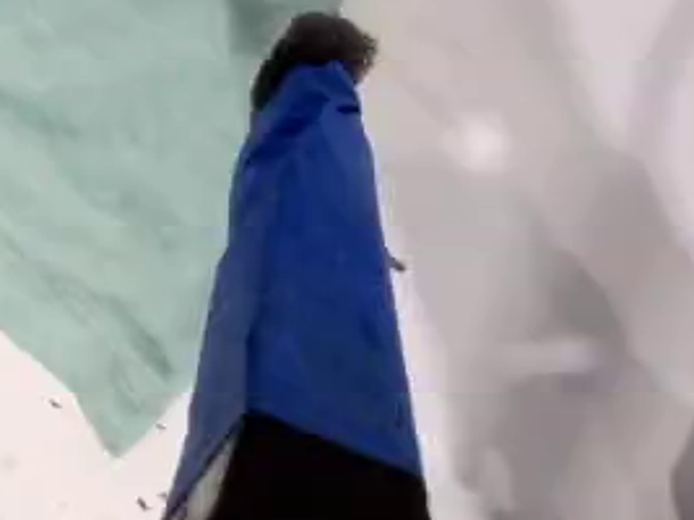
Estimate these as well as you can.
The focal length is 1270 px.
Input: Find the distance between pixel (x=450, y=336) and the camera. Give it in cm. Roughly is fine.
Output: The depth is 29 cm.
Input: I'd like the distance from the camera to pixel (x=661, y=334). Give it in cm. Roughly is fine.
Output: It's roughly 27 cm from the lens.
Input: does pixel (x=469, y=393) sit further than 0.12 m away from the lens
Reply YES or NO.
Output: YES
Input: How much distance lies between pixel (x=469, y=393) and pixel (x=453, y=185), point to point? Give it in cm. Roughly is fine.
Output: About 5 cm, straight-line.
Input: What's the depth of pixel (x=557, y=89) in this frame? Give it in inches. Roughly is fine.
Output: 10 in or so.
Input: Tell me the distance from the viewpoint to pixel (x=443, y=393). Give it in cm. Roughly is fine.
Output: I'd say 29 cm.
